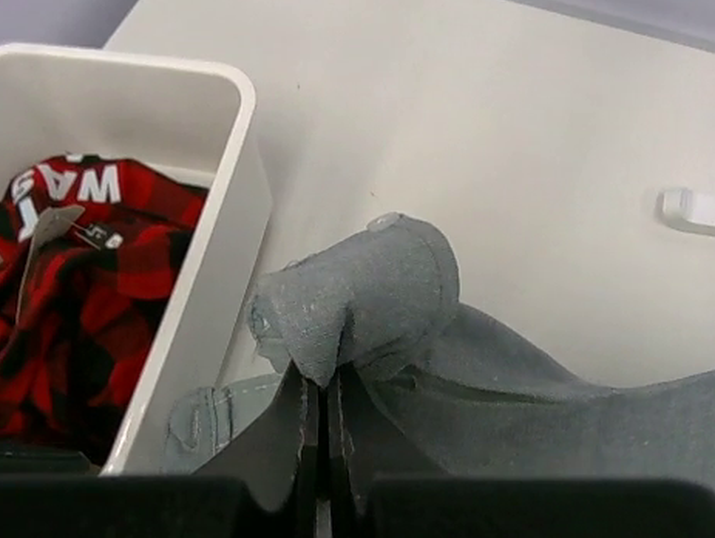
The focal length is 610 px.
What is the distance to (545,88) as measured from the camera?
2.041 ft

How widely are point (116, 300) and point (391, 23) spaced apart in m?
0.444

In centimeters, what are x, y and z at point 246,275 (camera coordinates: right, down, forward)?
(-10.2, 0.7, 54.8)

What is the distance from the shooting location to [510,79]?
0.632 m

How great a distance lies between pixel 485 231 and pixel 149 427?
34.4 cm

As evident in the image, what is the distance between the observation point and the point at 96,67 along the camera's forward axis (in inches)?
20.28

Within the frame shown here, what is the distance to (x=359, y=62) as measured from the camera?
668 mm

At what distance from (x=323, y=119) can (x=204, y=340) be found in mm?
291

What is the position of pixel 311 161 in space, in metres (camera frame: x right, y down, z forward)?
(-0.048, -0.110, 0.627)

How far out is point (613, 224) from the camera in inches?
21.88

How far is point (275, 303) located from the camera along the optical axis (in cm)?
12.5

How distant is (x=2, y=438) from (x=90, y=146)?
1.048 feet

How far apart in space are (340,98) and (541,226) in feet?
0.826

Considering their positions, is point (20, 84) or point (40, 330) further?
point (20, 84)

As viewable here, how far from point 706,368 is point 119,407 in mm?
462

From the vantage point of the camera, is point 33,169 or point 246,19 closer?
point 33,169

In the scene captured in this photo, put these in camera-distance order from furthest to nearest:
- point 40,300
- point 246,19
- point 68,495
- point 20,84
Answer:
1. point 246,19
2. point 20,84
3. point 40,300
4. point 68,495

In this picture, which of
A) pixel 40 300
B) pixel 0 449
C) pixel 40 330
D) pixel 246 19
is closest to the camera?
pixel 0 449

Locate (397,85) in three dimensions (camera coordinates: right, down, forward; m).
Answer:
(0.042, -0.193, 0.649)

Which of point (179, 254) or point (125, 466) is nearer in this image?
point (125, 466)

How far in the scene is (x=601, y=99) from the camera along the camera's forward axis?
608 millimetres

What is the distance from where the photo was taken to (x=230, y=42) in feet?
2.322

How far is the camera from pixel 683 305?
52.0cm
